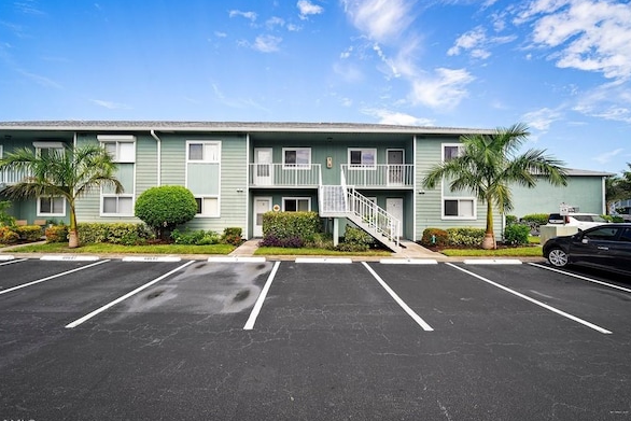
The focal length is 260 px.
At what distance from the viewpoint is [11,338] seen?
12.3 ft

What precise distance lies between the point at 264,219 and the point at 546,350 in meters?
10.5

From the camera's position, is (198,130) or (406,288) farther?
(198,130)

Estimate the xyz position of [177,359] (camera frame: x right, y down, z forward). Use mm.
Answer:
(-1786, 1908, 3346)

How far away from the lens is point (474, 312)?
5062 mm

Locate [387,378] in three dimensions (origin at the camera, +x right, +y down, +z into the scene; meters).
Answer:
(0.81, 1.92, 3.07)

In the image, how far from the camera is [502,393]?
9.43ft

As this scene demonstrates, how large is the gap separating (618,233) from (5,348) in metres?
13.3

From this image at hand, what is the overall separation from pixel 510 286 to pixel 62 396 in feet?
27.8

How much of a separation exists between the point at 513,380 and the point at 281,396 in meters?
2.62

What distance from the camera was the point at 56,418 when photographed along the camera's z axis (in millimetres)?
2352

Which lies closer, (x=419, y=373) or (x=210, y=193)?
(x=419, y=373)

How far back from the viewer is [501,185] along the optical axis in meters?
11.1

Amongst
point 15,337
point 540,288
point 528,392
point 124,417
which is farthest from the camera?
point 540,288

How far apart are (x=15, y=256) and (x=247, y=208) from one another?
29.0ft

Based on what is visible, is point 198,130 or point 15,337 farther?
point 198,130

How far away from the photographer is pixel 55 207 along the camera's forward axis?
14.3 meters

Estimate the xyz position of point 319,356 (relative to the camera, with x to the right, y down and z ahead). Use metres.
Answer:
(0.04, 1.91, 3.47)

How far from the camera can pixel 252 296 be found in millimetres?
5707

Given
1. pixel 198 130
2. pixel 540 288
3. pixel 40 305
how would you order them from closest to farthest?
1. pixel 40 305
2. pixel 540 288
3. pixel 198 130

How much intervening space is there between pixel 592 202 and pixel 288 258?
30001 millimetres

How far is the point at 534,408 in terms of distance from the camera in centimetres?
267

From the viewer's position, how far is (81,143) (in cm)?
1359
